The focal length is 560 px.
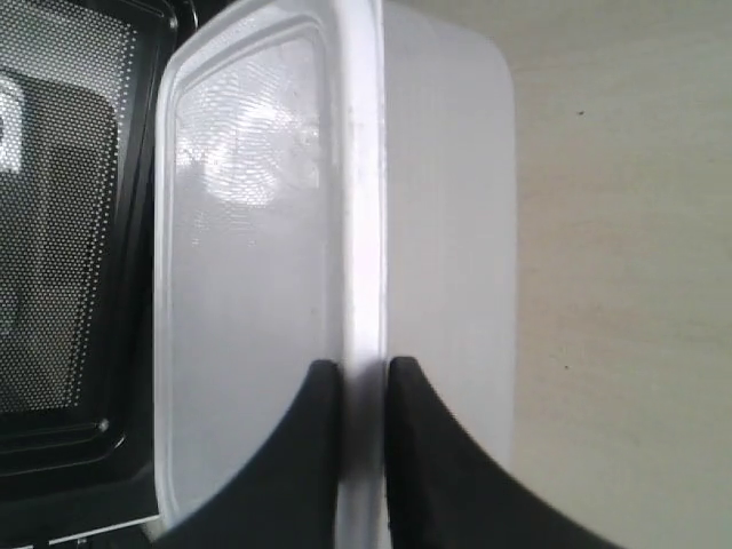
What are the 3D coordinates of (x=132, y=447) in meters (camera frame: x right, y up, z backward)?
(-0.136, -0.116, -0.335)

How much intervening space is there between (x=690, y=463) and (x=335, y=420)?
0.135 m

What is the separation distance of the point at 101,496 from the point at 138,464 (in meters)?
0.025

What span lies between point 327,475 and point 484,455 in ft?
0.075

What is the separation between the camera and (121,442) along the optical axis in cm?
33.2

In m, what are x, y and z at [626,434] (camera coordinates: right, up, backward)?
(0.086, -0.060, -0.187)

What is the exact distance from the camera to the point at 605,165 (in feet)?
0.661

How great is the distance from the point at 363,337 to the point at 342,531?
0.035m

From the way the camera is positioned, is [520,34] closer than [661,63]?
No

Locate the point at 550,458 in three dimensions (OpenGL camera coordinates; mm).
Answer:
(67, -75, -205)

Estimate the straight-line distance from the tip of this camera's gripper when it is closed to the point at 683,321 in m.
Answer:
0.117

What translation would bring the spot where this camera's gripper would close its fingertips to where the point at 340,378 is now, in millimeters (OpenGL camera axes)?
(-4, 7, 12)

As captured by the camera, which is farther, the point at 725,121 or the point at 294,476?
the point at 725,121

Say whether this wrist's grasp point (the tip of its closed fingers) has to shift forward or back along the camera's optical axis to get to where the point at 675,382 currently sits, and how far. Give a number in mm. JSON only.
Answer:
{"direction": "forward", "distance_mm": 58}

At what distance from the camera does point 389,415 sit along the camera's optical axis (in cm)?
10.5

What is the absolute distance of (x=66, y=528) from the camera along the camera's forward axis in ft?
1.035

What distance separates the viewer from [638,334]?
18.8 cm

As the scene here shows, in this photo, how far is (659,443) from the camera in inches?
7.09

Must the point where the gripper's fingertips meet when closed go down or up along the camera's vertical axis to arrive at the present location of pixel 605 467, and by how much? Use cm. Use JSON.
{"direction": "down", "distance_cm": 4.1}

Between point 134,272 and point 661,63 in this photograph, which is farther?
point 134,272

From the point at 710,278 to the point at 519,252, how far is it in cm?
6.6

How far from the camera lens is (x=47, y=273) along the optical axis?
301 millimetres

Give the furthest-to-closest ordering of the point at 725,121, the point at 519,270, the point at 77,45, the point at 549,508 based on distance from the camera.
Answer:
the point at 77,45
the point at 519,270
the point at 725,121
the point at 549,508

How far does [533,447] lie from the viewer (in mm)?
210

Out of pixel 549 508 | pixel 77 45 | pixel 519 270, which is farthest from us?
pixel 77 45

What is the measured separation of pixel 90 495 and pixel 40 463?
3.4cm

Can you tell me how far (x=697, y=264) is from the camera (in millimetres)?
178
